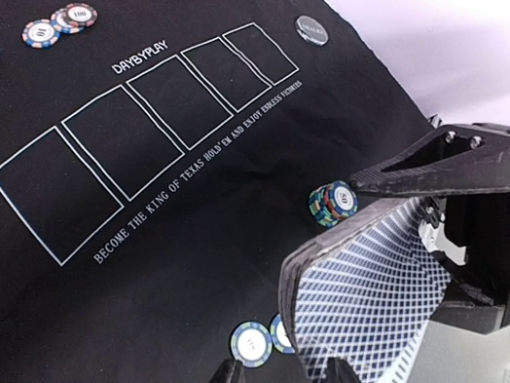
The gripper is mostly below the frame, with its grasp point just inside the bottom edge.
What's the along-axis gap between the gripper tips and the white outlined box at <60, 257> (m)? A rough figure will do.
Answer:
0.10 metres or so.
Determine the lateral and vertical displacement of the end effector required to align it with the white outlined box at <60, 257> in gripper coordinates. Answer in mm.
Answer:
Move the gripper 165 millimetres left and 36 millimetres down.
